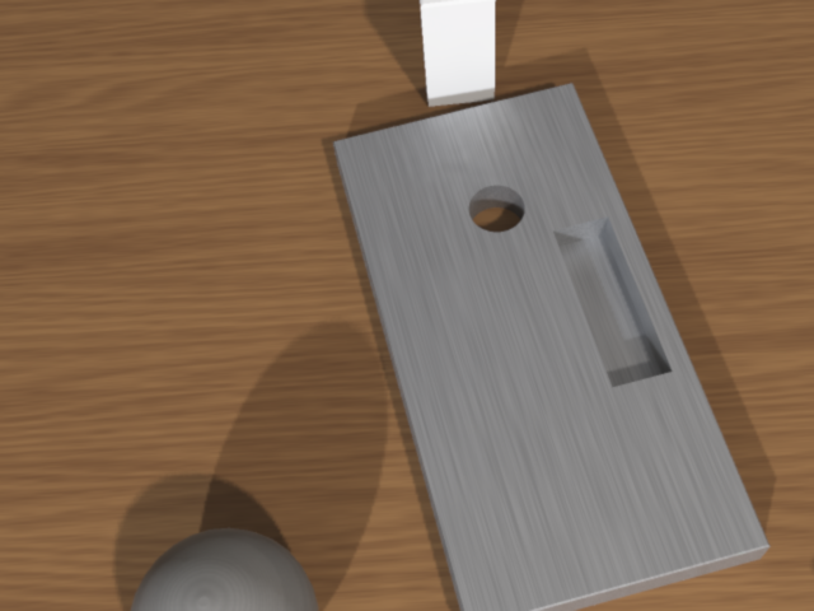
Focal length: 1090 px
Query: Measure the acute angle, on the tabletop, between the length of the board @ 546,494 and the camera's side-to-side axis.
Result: 76°
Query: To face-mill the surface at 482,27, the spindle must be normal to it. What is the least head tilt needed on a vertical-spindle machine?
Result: 90°
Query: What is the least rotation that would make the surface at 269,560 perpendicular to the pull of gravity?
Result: 50°
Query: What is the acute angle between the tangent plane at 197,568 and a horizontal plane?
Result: 23°
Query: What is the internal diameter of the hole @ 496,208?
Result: 1.9 centimeters
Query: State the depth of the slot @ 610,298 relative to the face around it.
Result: 1.1 centimeters
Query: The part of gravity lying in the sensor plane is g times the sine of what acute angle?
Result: 29°
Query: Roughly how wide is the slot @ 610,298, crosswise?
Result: 1.9 centimeters
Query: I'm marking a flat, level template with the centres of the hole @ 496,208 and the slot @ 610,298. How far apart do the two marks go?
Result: 5.0 centimeters
